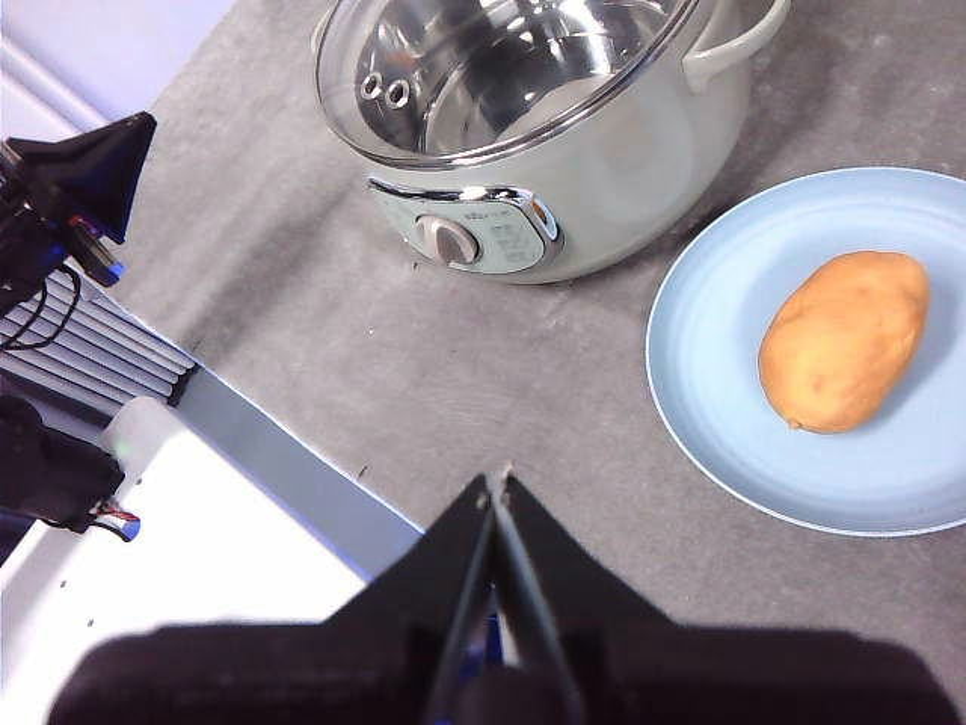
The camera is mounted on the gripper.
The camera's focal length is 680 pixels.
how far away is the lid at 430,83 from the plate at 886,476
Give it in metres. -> About 0.38 metres.
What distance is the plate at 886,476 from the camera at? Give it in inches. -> The camera is 13 inches from the plate at 886,476.
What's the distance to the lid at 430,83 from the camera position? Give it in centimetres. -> 48 centimetres.
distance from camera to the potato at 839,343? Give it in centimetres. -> Approximately 31 centimetres.
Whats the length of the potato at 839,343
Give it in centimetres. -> Estimated 9 centimetres.
